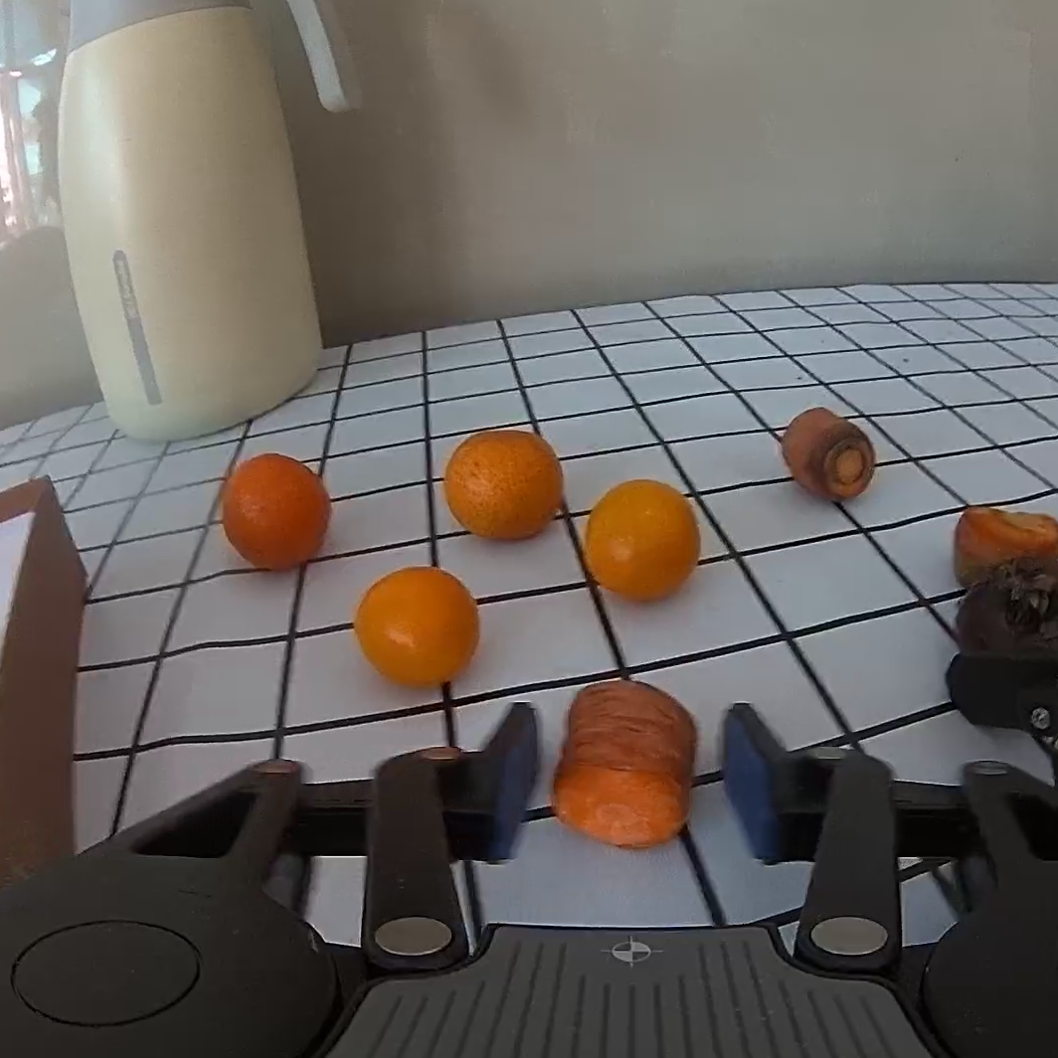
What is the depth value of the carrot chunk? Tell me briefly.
Roughly 14.3cm from the viewpoint.
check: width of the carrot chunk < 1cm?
no
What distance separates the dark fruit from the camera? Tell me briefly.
Roughly 17.1cm.
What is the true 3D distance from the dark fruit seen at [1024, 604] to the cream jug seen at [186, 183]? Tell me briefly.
About 37.5cm.
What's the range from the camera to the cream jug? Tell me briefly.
27.5cm from the camera.
